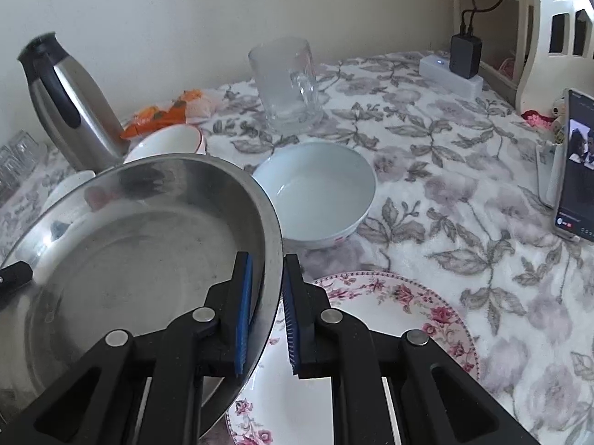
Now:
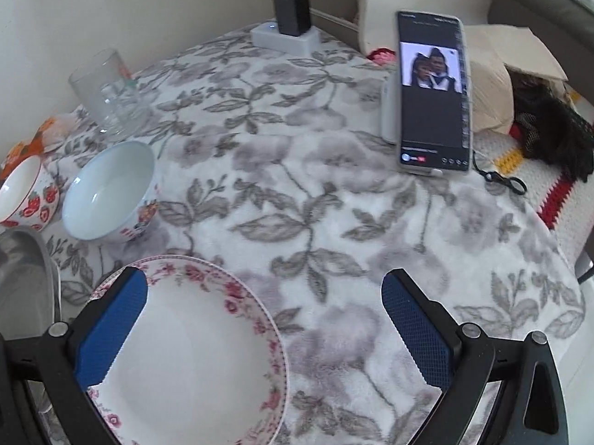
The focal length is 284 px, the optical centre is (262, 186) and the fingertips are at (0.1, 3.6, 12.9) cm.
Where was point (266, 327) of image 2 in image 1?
[465, 351]
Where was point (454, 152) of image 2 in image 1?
[589, 224]
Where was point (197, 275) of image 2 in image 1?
[405, 296]
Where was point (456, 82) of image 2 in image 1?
out of view
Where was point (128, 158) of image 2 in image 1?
[333, 160]
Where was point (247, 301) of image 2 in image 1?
[453, 326]
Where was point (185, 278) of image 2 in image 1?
[390, 297]
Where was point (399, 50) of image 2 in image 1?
[568, 126]
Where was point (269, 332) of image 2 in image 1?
[468, 356]
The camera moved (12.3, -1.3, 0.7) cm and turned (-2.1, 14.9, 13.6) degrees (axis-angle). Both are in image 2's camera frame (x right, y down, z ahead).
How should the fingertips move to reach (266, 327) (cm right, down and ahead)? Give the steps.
In image 1: (465, 351)
Lens distortion: too large to triangulate
Depth ≈ 16.8 cm
Right of the camera ≈ 0.3 cm
Down from the camera ≈ 9.1 cm
Offset = (right, down, depth) − fingertips = (0.3, 9.1, 16.8) − (0.1, 3.6, 12.9) = (0.2, 5.5, 3.9) cm
Would the fingertips close on that exact spot? no
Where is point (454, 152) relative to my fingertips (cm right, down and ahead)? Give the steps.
In image 1: (589, 224)
Lens distortion: too large to triangulate
Depth ≈ 21.4 cm
Right of the camera ≈ 17.5 cm
Down from the camera ≈ -3.1 cm
Offset = (right, down, depth) − fingertips = (17.5, -3.1, 21.4) − (0.1, 3.6, 12.9) = (17.4, -6.7, 8.5) cm
Would the fingertips close on that exact spot? no
